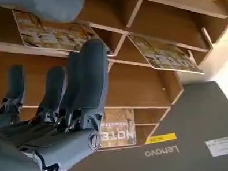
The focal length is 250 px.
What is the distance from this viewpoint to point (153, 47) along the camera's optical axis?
0.655ft

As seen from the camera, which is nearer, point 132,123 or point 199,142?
point 132,123

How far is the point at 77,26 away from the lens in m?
0.170

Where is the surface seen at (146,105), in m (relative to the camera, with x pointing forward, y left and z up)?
(0.265, -0.033, -0.020)

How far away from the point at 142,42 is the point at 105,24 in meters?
0.034

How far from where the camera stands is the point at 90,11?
0.591 feet

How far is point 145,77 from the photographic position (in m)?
0.286

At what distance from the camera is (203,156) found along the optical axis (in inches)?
17.61

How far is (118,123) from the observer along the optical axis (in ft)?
0.850

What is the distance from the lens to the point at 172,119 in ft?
1.592

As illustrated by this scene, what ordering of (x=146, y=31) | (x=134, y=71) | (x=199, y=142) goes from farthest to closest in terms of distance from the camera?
1. (x=199, y=142)
2. (x=134, y=71)
3. (x=146, y=31)

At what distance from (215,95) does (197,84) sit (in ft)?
0.127

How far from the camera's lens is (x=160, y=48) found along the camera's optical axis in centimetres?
20.4

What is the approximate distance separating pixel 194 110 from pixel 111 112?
29.7 cm

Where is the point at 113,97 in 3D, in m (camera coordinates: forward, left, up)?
(0.247, 0.001, -0.012)

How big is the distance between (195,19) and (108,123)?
133 mm

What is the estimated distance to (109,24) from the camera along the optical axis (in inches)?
7.22

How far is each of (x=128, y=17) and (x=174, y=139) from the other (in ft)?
1.056

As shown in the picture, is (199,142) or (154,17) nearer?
(154,17)

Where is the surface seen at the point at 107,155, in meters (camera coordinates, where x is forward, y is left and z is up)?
(0.423, 0.012, -0.118)

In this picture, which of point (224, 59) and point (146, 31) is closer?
point (146, 31)

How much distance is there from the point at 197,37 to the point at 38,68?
0.151m

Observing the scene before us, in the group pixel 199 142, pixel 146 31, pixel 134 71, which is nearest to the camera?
pixel 146 31
